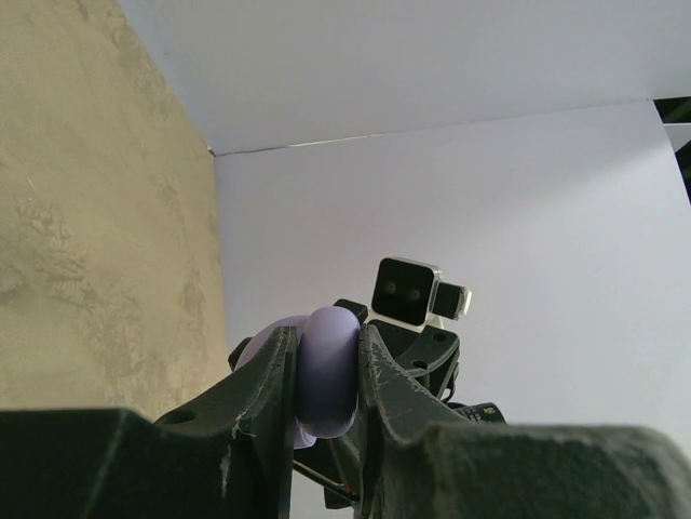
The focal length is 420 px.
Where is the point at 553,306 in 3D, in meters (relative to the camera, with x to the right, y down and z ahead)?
(0.371, 0.079, 0.765)

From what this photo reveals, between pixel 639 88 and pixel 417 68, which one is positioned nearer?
pixel 417 68

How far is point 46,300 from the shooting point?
28.1 cm

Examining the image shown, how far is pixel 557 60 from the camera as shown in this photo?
2.376ft

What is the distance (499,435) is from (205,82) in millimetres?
706

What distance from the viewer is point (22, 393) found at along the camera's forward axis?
24.8 centimetres

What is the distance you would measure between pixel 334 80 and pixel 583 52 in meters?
0.43

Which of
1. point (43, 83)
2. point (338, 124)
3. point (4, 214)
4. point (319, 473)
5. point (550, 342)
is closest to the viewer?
point (319, 473)

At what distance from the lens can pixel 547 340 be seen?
0.75 meters

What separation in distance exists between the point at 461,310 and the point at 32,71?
13.90 inches

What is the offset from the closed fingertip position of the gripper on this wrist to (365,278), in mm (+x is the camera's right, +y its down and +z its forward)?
(34, 3, 620)

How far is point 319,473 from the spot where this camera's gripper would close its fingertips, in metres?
0.09

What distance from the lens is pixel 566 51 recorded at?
70.6 centimetres

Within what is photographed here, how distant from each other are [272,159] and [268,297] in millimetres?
281

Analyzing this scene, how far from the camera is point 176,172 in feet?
1.89

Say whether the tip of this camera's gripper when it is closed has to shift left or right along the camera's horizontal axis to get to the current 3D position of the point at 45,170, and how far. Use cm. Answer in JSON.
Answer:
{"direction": "left", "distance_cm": 21.2}

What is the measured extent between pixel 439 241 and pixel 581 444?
0.78 metres

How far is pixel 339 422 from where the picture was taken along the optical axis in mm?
120

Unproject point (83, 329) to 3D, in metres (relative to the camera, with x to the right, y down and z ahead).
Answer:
(-0.203, 0.050, 0.316)

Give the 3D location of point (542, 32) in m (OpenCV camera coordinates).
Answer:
(0.302, -0.362, 0.654)

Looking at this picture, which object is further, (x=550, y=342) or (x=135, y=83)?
(x=550, y=342)

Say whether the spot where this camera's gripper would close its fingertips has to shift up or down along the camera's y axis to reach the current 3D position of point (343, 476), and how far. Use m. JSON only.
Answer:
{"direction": "down", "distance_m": 0.061}

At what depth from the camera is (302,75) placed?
0.66 meters

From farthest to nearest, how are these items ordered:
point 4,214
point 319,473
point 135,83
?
point 135,83 → point 4,214 → point 319,473

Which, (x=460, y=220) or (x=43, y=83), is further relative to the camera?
(x=460, y=220)

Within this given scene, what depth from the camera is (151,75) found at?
0.53 meters

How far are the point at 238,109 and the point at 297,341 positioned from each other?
0.67 m
